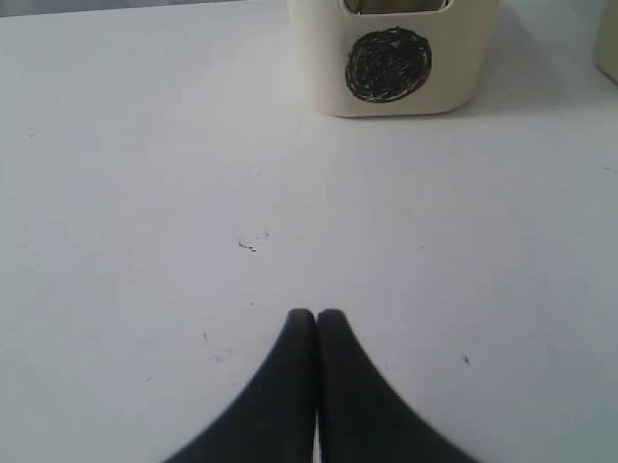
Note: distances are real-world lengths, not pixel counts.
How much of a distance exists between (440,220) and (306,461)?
0.867 feet

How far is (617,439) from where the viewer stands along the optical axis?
0.689ft

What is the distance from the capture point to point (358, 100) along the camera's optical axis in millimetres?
384

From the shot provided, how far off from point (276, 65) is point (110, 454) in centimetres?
37.0

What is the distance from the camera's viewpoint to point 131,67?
19.26 inches

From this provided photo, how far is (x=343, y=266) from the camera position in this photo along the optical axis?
0.946ft

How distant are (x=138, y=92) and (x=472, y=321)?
13.94 inches

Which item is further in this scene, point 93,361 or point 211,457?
point 93,361

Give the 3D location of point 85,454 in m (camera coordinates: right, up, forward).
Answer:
(-0.094, -0.094, 0.217)

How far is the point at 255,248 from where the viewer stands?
0.303 meters

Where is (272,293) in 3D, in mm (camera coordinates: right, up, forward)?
(-20, -34, 276)

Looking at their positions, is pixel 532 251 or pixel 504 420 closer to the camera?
pixel 504 420

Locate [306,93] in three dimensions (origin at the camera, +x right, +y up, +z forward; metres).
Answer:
(-0.002, 0.113, 0.406)

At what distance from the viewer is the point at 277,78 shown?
1.513 feet

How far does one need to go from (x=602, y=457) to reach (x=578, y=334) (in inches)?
2.38

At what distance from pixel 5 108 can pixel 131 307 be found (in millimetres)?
285

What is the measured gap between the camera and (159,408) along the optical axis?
230 mm

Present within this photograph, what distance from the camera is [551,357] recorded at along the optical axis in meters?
0.240

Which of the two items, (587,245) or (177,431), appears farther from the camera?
(587,245)

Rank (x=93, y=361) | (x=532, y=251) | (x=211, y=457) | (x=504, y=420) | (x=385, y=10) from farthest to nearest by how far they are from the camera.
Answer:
(x=385, y=10) → (x=532, y=251) → (x=93, y=361) → (x=504, y=420) → (x=211, y=457)

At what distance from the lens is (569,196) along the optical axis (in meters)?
0.325

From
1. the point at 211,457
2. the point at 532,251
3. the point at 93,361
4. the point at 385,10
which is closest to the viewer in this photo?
the point at 211,457
